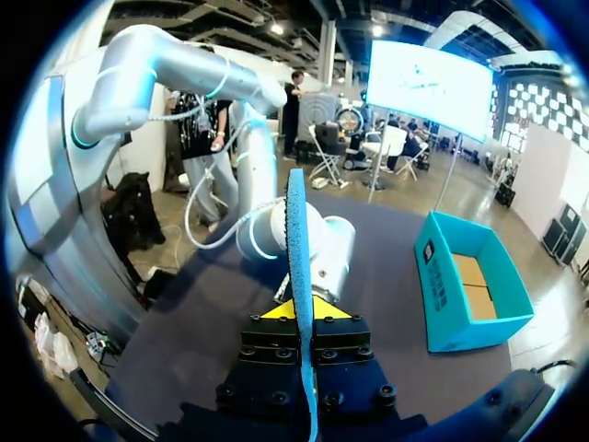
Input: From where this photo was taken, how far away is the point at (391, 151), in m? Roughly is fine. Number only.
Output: 2.3
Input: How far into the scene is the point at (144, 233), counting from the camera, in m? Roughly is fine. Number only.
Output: 1.4
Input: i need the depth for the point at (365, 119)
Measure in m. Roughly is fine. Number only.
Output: 2.7
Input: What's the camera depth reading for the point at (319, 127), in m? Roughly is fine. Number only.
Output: 2.3
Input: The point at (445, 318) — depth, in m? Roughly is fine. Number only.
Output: 0.3
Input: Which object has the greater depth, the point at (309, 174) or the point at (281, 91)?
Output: point at (309, 174)
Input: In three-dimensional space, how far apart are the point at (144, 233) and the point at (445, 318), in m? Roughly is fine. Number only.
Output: 2.2
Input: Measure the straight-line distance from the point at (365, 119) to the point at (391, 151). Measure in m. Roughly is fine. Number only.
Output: 0.8
